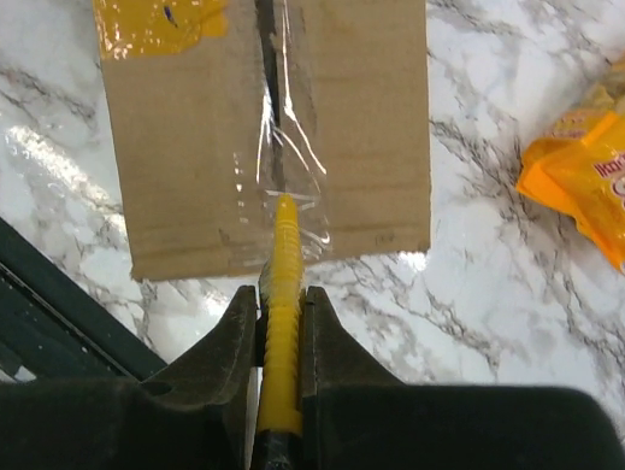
1. The surface at (49, 37) vs the surface at (223, 201): how much deeper into the scene is the first? In mm, please.
146mm
2. Can you tell how far the surface at (440, 6) is from the camera? In mm, please.
405mm
3. At what distance from the camera does the surface at (261, 29) appear? In mm, please.
223mm
4. What's the z-distance of the surface at (334, 46) from the camera? In mm, please.
227mm
